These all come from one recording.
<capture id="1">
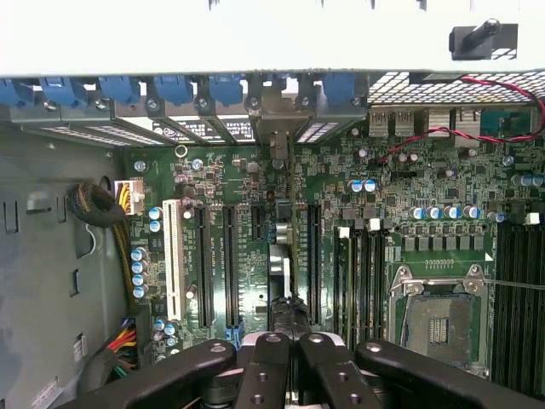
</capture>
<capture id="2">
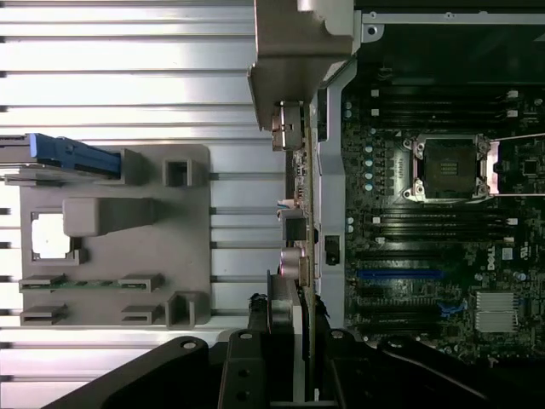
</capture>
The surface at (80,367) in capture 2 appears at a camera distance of 15 inches.
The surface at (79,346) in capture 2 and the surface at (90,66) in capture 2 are 13 inches apart.
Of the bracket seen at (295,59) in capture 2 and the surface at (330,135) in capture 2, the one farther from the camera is the surface at (330,135) in capture 2.
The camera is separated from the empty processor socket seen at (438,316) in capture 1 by 10 inches.
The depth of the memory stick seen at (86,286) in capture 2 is 14 inches.
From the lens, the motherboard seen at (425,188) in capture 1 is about 10 inches away.
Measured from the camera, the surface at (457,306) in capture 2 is 14 inches away.
